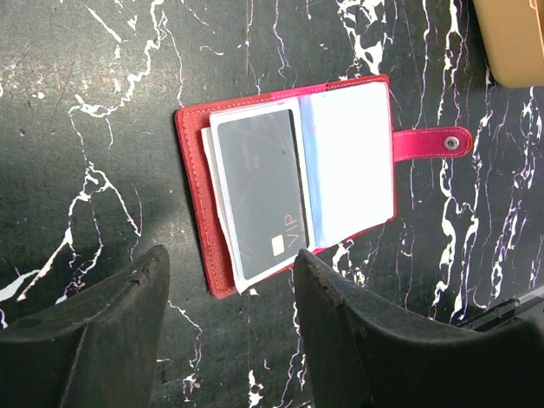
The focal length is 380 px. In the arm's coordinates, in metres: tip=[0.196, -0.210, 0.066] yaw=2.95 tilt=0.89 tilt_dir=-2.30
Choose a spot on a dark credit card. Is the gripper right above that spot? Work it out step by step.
Dark credit card: pixel (261, 191)
Where the gripper would land: (176, 233)
Offset right in the picture ≈ 0.045 m
Offset up in the picture ≈ 0.021 m
Picture right, in the arm's axes = (cos(yaw), sin(yaw)) = (cos(2.95), sin(2.95)) = (-0.982, 0.190)
Picture up, in the arm's axes = (-sin(yaw), cos(yaw)) = (-0.190, -0.982)
Move = offset right * picture right + offset up * picture up = 0.045 * (-0.982, 0.190) + 0.021 * (-0.190, -0.982) = (-0.048, -0.012) m
Target = tip + move = (0.196, -0.210) + (-0.048, -0.012) = (0.148, -0.222) m
Distance to move = sqrt((-0.048)^2 + (-0.012)^2) = 0.049 m
Lined up (within 0.02 m)? 0.049 >= 0.02, so no
